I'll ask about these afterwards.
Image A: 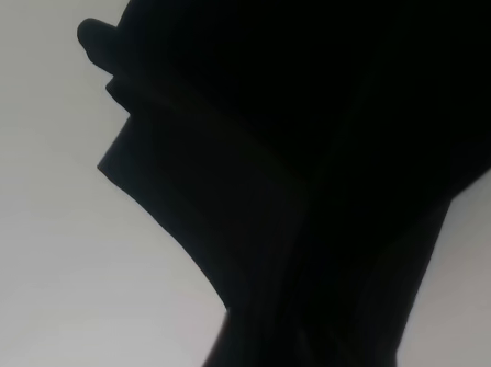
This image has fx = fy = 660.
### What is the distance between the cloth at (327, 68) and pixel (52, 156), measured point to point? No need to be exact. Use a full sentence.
The cloth at (327, 68) and pixel (52, 156) are 140 millimetres apart.

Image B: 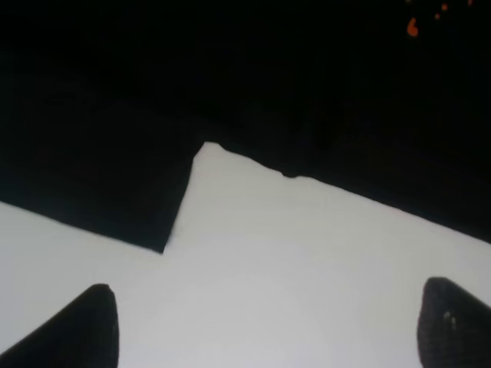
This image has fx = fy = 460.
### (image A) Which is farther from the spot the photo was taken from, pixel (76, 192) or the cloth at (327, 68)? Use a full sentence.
Comparing the cloth at (327, 68) and pixel (76, 192), the more distant object is pixel (76, 192).

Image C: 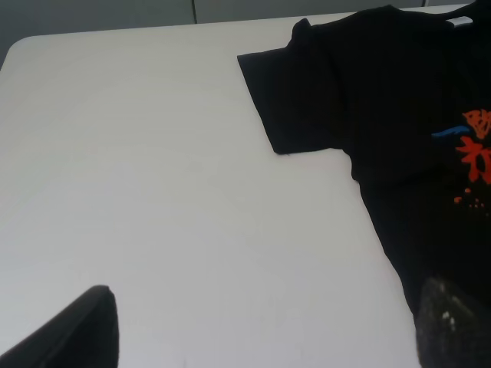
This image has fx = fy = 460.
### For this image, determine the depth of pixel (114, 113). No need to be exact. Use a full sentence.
In this image, the depth of pixel (114, 113) is roughly 546 millimetres.

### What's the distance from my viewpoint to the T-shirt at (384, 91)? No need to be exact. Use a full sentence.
From where the picture was taken, the T-shirt at (384, 91) is about 551 millimetres away.

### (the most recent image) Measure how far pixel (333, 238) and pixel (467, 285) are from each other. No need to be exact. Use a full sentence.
In the real scene, pixel (333, 238) and pixel (467, 285) are separated by 118 millimetres, point to point.

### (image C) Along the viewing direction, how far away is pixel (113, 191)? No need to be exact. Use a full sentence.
The distance from the camera to pixel (113, 191) comes out to 474 millimetres.

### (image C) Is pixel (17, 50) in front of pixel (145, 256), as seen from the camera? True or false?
false

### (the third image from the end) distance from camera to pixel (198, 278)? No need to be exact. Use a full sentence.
Measured from the camera, pixel (198, 278) is 316 millimetres away.

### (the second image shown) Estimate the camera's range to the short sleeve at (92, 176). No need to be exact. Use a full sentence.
The distance from the camera to the short sleeve at (92, 176) comes out to 299 millimetres.

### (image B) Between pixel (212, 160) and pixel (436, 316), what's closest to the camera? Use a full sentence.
In the comparison between pixel (212, 160) and pixel (436, 316), the closer to the camera is pixel (436, 316).

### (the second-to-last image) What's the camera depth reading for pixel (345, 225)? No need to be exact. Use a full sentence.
The scene depth at pixel (345, 225) is 272 millimetres.

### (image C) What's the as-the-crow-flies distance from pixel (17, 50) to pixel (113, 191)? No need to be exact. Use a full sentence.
The estimated distance from pixel (113, 191) to pixel (17, 50) is 292 millimetres.

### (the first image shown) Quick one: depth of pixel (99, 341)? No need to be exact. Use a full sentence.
The estimated depth of pixel (99, 341) from the camera is 332 millimetres.

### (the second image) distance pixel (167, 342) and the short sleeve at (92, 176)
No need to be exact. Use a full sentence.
Going straight from pixel (167, 342) to the short sleeve at (92, 176) covers 119 millimetres.

